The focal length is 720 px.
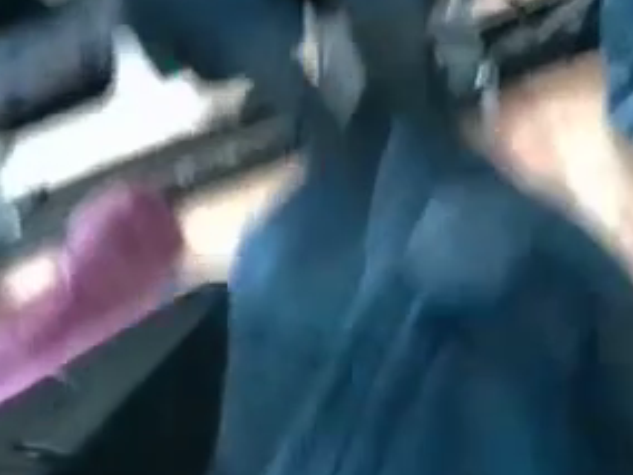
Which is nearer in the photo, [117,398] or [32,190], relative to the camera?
[117,398]

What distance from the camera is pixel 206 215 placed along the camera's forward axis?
1.796 ft

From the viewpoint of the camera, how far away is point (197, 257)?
20.28 inches

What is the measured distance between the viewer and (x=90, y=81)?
0.178 meters

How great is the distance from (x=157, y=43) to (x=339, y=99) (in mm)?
43

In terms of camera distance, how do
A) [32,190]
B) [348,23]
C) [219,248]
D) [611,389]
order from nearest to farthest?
[611,389], [348,23], [219,248], [32,190]

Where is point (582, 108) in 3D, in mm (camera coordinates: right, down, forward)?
(172, -83, 452)

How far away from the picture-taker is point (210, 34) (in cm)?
15.2

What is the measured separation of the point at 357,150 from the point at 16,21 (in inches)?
3.21

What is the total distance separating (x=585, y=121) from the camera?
44.4 centimetres

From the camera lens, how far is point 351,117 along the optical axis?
14.7 centimetres

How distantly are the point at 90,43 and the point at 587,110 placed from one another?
361mm

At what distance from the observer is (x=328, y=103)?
14.9 cm

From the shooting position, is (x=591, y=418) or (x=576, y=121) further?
(x=576, y=121)

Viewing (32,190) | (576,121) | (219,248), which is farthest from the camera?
(32,190)

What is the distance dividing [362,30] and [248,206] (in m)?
0.390

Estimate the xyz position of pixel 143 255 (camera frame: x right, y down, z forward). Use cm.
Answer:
(-11.6, 1.1, 49.5)

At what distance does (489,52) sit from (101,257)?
0.303 meters

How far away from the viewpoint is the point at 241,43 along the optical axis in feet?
0.496

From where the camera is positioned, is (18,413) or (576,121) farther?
(576,121)

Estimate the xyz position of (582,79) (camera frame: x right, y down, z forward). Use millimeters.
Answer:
(179, -107, 471)

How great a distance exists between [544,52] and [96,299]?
0.343m

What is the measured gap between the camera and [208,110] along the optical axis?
63.5 cm
